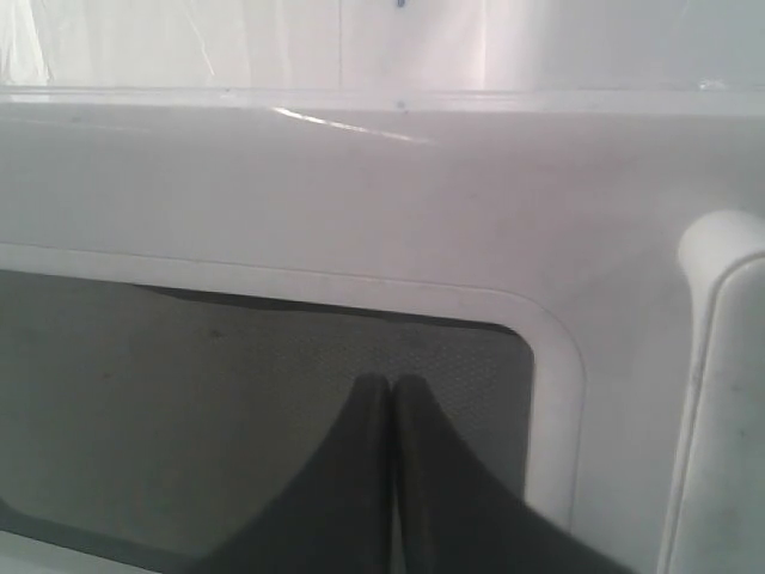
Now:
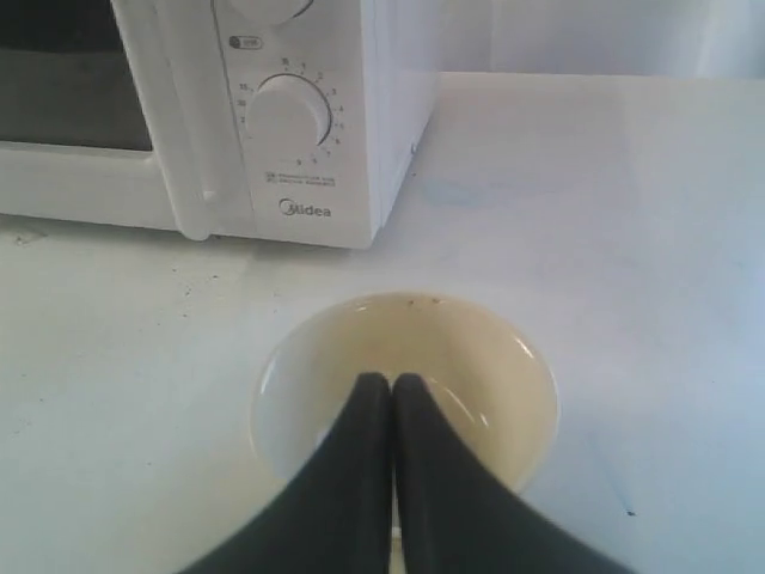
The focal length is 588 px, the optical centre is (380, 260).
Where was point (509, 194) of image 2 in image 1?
out of view
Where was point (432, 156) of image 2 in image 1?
out of view
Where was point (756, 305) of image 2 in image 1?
out of view
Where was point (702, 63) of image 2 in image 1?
out of view
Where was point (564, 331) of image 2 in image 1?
out of view
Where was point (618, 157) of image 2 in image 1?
out of view
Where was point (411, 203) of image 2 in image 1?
out of view
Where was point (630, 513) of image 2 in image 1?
out of view
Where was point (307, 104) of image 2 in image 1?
out of view
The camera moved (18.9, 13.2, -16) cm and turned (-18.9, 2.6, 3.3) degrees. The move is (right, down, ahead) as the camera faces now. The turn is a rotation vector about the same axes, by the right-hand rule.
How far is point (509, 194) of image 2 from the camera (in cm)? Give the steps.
Same point in image 1: out of view, so can't triangulate
Depth by eye ≈ 43.8 cm
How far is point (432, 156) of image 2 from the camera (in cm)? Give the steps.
Same point in image 1: out of view, so can't triangulate
Depth by eye ≈ 49.2 cm
